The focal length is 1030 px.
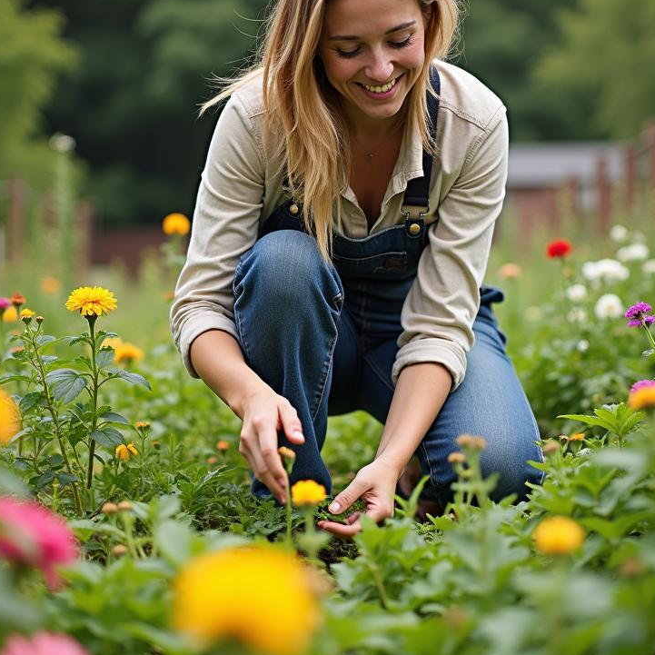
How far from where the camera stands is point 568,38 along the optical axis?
26910mm

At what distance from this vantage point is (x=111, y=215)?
1031 inches

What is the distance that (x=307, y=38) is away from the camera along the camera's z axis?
2.10 m

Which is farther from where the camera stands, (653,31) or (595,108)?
(595,108)

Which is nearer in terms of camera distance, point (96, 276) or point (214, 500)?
point (214, 500)

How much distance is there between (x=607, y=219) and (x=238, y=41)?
16434 millimetres

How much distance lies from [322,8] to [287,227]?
0.52 metres

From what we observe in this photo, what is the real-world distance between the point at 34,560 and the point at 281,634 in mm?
388

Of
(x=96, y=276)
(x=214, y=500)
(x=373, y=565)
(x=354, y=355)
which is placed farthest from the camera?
(x=96, y=276)

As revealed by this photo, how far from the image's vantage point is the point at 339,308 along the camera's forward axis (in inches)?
90.3

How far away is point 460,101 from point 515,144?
27.7 m

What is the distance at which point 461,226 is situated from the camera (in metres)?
2.40

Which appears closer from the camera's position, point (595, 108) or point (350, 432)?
point (350, 432)

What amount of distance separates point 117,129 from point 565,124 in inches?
496

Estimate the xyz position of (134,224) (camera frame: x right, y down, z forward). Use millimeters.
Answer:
(-5145, -2743, 27320)

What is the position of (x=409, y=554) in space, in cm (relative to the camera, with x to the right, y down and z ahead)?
(12, 32, 148)

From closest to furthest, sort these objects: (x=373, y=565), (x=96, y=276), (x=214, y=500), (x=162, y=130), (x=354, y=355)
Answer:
(x=373, y=565) → (x=214, y=500) → (x=354, y=355) → (x=96, y=276) → (x=162, y=130)

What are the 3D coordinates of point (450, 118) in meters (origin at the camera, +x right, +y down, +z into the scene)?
(0.29, -0.49, 2.39)

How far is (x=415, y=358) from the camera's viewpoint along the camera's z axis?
221 cm

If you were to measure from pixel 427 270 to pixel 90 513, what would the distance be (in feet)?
3.09

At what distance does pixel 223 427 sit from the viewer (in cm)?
287

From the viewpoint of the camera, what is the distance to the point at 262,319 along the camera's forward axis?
212cm

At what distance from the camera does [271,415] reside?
5.82ft
